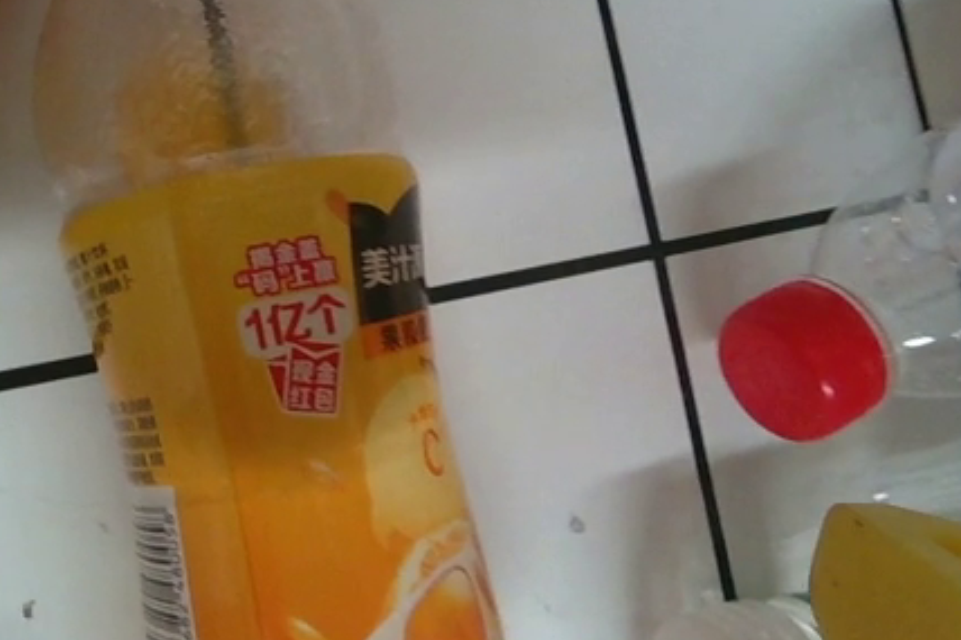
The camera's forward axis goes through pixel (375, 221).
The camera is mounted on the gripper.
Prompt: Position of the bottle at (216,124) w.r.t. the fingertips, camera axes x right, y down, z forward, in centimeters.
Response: (-2.5, -4.9, 4.1)

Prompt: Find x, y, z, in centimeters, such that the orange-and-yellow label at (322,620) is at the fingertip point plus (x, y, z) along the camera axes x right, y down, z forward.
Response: (-0.9, 2.3, 3.2)

